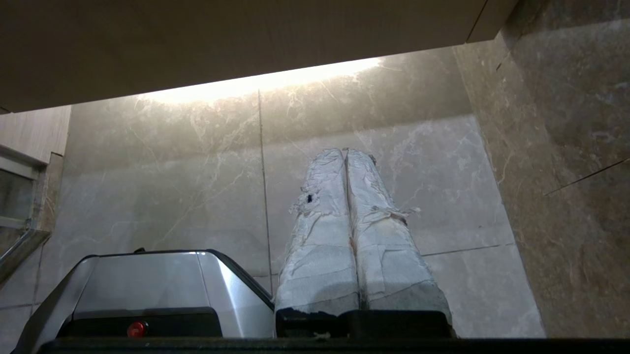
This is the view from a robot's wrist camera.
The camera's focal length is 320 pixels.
distance camera to the spot at pixel (489, 109) - 72.0 cm
the spot at pixel (400, 91) range from camera - 82.3 cm
dist the spot at pixel (271, 171) to the spot at pixel (156, 94) - 41.8 cm
the spot at pixel (188, 61) depth (from camera) - 57.9 cm
the spot at pixel (339, 81) camera range - 83.5 cm
range to the spot at pixel (236, 269) - 50.9 cm
camera range to the spot at pixel (271, 171) - 76.5 cm
true distance the spot at pixel (400, 91) to the spot at pixel (188, 61) - 51.8 cm
